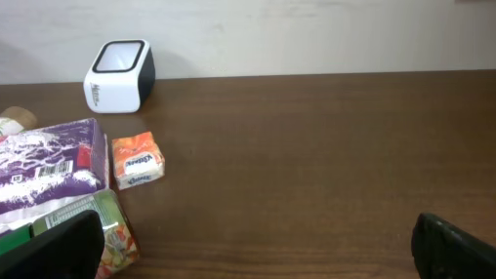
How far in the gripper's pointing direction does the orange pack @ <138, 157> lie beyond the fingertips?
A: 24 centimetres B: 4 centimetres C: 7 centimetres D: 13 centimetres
A
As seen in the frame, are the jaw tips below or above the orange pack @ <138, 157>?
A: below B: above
A
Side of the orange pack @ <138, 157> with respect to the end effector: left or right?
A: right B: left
B
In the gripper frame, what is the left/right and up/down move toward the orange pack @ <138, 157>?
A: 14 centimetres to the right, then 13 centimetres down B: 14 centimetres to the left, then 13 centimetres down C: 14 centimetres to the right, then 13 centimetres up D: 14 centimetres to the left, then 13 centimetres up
B
